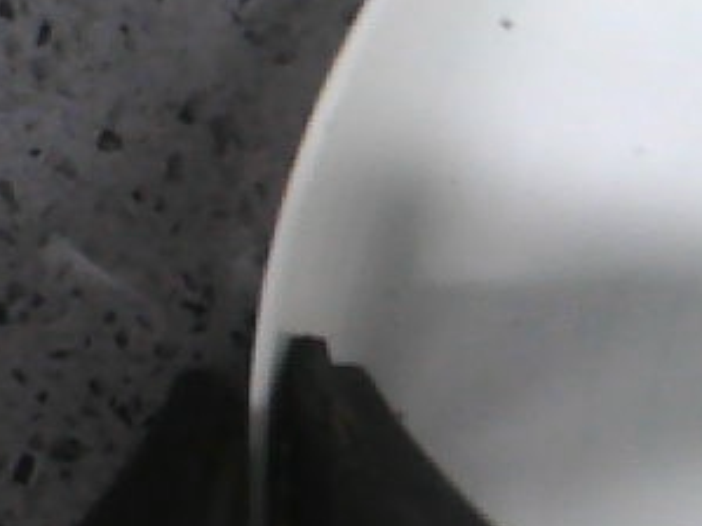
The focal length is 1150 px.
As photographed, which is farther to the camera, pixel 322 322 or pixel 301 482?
pixel 322 322

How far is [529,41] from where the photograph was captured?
0.418ft

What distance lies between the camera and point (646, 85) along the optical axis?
0.131 m

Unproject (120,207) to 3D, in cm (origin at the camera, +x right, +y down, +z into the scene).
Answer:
(-2.5, -0.6, 12.1)

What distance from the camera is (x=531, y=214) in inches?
5.22

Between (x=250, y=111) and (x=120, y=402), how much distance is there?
35 mm

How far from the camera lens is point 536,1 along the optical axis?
126 mm

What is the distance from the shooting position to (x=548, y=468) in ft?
0.456

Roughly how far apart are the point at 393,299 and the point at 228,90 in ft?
0.101

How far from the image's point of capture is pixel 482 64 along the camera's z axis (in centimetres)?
12.7

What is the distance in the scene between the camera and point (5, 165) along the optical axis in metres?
0.119

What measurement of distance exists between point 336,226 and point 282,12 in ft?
0.080

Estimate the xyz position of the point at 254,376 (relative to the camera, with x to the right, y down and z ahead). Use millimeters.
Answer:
(-10, 12, 125)

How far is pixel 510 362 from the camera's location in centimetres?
13.6

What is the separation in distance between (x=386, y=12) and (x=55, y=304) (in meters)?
0.047

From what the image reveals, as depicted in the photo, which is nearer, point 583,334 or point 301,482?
point 301,482

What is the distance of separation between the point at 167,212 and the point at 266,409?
0.077 ft

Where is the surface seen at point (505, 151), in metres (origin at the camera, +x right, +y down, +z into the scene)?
(0.017, -0.013, 0.130)

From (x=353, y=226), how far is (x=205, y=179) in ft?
0.059

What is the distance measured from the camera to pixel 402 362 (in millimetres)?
134

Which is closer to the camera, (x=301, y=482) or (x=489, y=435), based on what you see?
(x=301, y=482)
